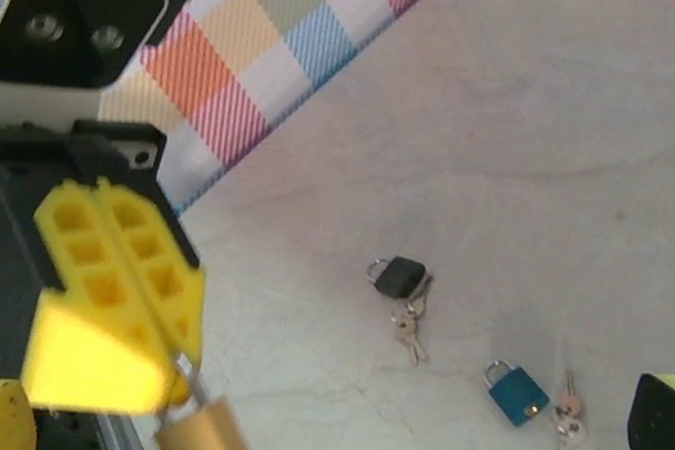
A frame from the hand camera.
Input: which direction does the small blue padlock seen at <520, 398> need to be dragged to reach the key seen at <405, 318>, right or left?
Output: Left
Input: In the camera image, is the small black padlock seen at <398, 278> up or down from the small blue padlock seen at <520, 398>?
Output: Up
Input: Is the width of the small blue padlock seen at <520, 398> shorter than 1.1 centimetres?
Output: No
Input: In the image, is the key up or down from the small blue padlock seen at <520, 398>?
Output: Up
